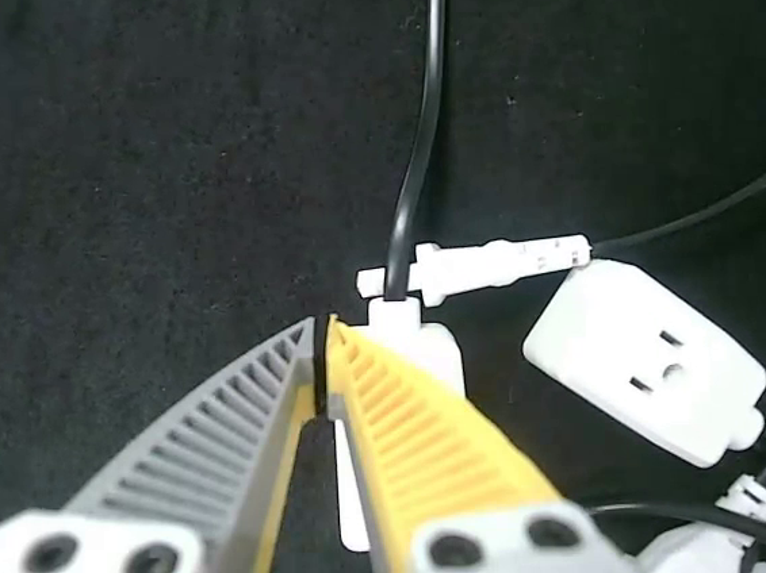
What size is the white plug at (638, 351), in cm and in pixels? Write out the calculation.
True size ≈ 5.7 cm
Endpoints: (555, 296), (760, 432)
Size in the image = √((760 − 555)² + (432 − 296)²) = 246 px
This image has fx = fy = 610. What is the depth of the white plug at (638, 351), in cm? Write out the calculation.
Distance = focal length × true size ÷ size in the image = 610 × 5.7 ÷ 246 = 14.1 cm
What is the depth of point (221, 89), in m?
0.158
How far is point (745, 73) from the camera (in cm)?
15.5
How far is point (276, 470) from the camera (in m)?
0.098
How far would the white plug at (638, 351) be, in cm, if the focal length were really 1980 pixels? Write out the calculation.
Distance = focal length × true size ÷ size in the image = 1980 × 5.7 ÷ 246 = 45.9 cm
